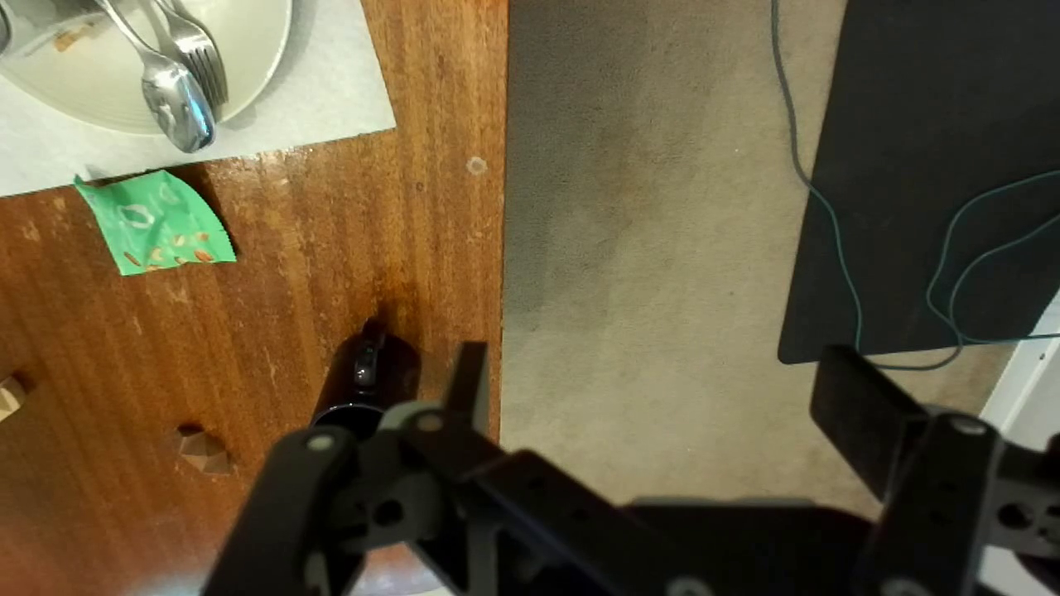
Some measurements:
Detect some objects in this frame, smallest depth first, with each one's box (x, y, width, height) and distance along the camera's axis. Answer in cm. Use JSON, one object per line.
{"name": "metal spoon", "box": [96, 0, 119, 153], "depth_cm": 39.6}
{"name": "metal fork", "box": [154, 0, 75, 111], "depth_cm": 40.0}
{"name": "white plate", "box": [0, 0, 293, 135], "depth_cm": 40.8}
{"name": "white paper placemat", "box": [0, 0, 395, 196], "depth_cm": 42.9}
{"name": "green snack wrapper", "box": [74, 171, 162, 105], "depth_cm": 45.7}
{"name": "black mug", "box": [310, 318, 111, 123], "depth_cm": 48.5}
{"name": "black mat", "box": [778, 0, 282, 363], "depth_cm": 126.1}

